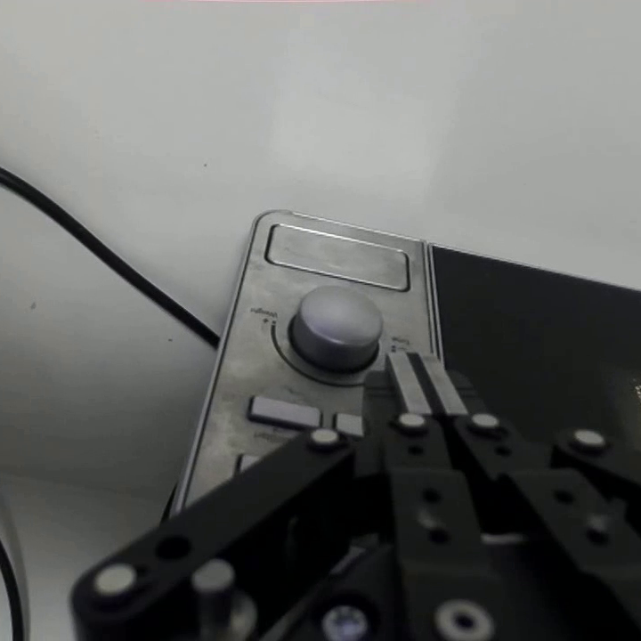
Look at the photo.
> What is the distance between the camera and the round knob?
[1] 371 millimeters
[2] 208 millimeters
2
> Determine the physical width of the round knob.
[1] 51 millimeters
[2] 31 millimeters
2
